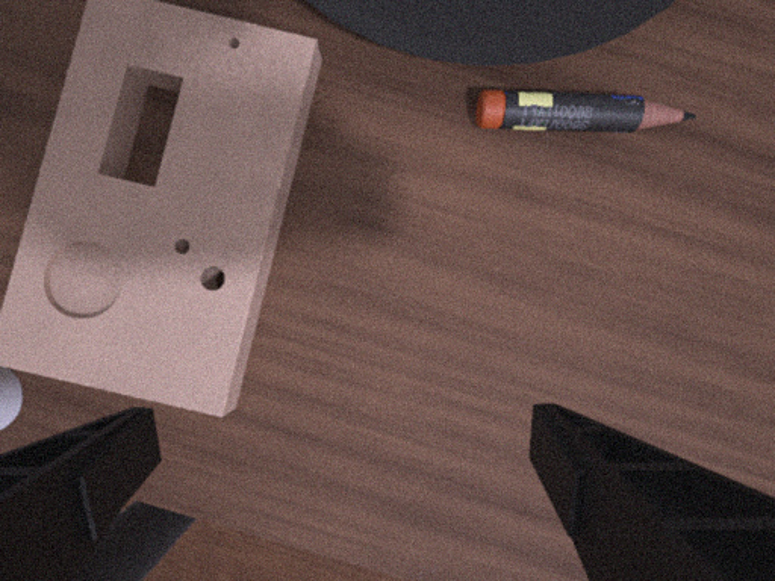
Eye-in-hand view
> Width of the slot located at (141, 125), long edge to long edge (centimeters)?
2.3
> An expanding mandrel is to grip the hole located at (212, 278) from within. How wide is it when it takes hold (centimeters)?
1.0
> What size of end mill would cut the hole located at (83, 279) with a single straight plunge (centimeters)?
3.1
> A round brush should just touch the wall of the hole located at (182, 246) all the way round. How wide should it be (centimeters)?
0.6
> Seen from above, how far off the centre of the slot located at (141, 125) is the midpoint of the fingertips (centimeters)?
13.3
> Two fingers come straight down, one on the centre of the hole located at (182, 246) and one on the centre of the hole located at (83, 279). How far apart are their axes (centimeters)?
4.1
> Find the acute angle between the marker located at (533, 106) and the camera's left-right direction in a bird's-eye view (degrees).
2
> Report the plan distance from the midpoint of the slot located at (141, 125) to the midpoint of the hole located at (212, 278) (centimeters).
6.8
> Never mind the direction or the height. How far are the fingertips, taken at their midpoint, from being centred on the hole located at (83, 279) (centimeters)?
11.5
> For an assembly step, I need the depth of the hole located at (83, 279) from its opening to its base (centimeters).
0.3
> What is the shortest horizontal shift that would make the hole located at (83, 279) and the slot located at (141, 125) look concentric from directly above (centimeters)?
6.5
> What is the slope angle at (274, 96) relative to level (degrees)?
0
